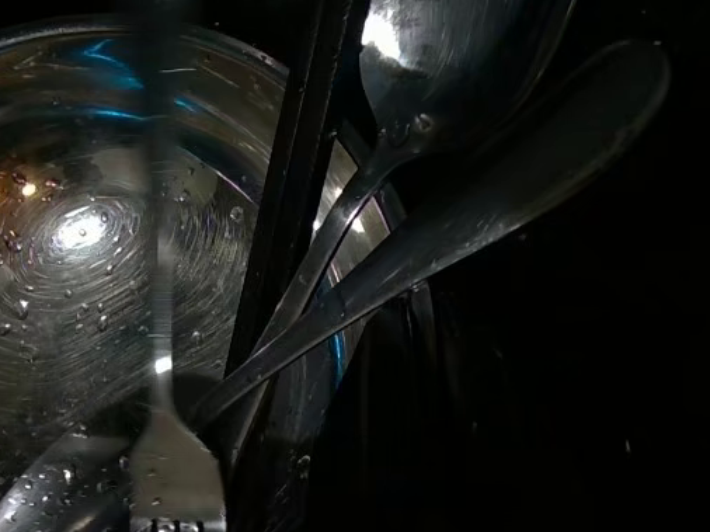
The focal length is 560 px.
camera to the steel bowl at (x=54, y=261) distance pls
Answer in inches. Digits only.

6.5

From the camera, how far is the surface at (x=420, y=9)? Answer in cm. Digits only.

9.6

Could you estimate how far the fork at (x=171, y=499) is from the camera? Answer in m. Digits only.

0.103

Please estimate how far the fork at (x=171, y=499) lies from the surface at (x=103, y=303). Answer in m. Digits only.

0.077

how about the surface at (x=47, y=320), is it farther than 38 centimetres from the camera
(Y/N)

N

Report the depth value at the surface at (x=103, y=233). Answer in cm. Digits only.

16.5

